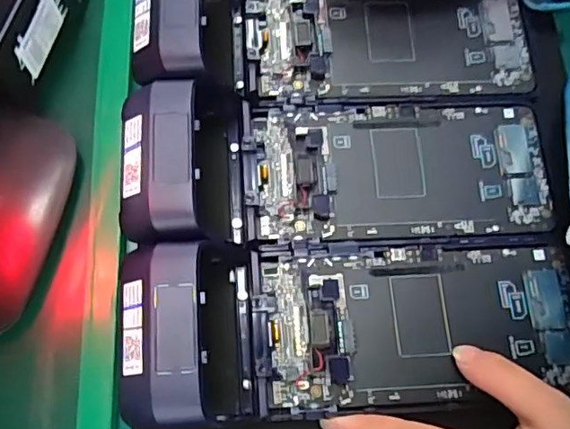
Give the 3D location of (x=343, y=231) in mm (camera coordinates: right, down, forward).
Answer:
(30, 9, 292)

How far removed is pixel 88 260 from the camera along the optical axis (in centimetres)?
28.8

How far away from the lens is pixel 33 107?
29.1 cm

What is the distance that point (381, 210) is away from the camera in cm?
29.7

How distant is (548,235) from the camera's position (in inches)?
11.78

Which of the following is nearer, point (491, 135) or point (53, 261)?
point (53, 261)

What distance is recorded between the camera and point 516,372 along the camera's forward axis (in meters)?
0.256

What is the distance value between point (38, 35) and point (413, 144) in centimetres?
20.5

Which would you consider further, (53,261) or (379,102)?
(379,102)

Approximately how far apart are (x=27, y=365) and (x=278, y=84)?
197 mm

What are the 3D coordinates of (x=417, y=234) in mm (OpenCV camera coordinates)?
(68, 10, 295)

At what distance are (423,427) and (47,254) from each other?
19.9 centimetres

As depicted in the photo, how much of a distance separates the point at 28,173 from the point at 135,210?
0.071m

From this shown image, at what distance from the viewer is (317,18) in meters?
0.326

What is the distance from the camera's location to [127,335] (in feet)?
0.780

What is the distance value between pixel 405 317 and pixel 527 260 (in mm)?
71

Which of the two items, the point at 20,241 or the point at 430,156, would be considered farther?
the point at 430,156

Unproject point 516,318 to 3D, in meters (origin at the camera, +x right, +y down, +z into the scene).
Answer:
(0.114, 0.052, 0.285)

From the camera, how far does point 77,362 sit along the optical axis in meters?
0.274

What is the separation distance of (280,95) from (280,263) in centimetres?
9.6

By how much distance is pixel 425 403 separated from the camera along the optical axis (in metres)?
0.269
